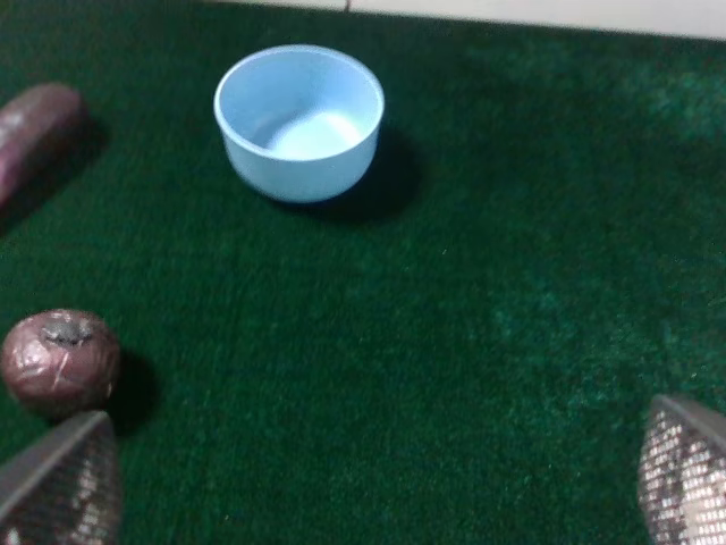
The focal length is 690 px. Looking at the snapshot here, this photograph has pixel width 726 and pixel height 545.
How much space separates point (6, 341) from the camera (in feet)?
1.206

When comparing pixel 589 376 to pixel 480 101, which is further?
pixel 480 101

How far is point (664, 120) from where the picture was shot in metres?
0.569

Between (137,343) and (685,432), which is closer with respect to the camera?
(685,432)

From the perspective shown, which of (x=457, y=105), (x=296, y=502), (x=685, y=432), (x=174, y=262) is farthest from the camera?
(x=457, y=105)

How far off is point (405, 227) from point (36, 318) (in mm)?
241

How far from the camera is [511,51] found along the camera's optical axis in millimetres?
610

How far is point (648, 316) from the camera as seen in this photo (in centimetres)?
45.9

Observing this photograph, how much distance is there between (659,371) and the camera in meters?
0.436

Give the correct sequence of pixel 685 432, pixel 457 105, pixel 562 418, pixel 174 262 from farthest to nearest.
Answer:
1. pixel 457 105
2. pixel 174 262
3. pixel 562 418
4. pixel 685 432

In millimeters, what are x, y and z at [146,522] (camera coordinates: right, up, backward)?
(-115, -131, -366)

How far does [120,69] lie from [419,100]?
244 millimetres

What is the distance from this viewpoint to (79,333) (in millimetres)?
372

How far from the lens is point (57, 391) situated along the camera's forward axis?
360 mm

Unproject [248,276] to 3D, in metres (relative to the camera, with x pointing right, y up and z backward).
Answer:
(-0.077, -0.002, -0.458)

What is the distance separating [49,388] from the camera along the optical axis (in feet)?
1.178

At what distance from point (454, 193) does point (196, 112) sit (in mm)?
211

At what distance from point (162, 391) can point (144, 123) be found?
0.228m

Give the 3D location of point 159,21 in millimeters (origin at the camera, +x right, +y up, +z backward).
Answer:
(-179, 219, -605)

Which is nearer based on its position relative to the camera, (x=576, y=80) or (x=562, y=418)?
(x=562, y=418)

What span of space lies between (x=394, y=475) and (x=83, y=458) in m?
0.308

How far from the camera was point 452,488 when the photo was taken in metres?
0.386

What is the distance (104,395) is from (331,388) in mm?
127
